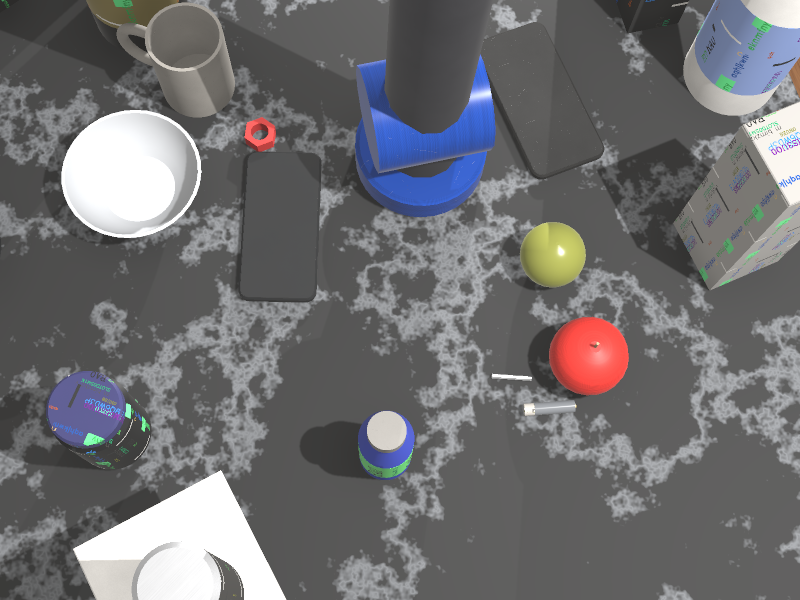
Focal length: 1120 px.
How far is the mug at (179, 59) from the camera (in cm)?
100.2
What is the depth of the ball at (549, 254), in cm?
94.8
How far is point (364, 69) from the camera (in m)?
0.902
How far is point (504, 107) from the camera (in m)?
1.037
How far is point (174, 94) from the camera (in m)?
1.000
